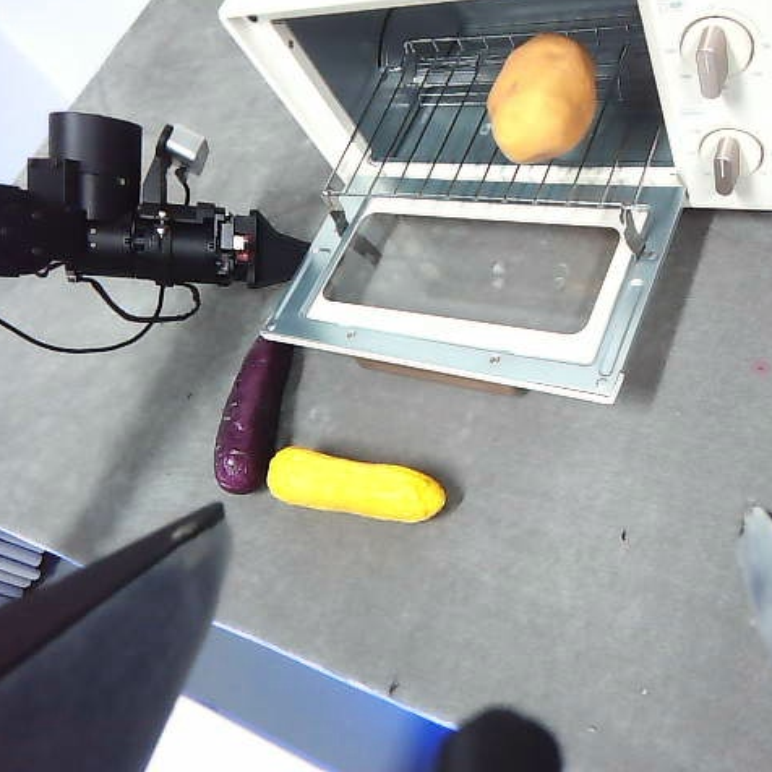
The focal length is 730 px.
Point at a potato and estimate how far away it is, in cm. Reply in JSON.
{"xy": [542, 98], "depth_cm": 43.8}
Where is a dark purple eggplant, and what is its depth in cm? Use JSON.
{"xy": [252, 414], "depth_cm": 54.3}
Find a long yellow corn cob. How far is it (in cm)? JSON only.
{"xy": [355, 485], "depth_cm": 47.4}
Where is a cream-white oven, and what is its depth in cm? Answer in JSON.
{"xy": [767, 93], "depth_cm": 39.1}
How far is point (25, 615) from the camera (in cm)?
8.7
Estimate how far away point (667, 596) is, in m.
0.408
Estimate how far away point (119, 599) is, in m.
0.094
